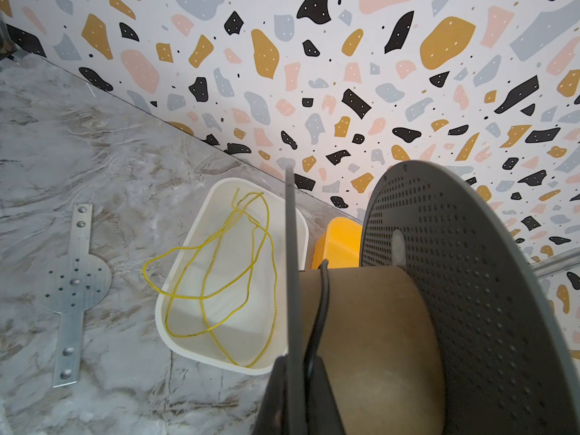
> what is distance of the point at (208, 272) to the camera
37.8 cm, roughly.
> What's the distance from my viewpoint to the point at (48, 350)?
Roughly 27.3 cm from the viewpoint.
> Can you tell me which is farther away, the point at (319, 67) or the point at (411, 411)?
The point at (319, 67) is further away.
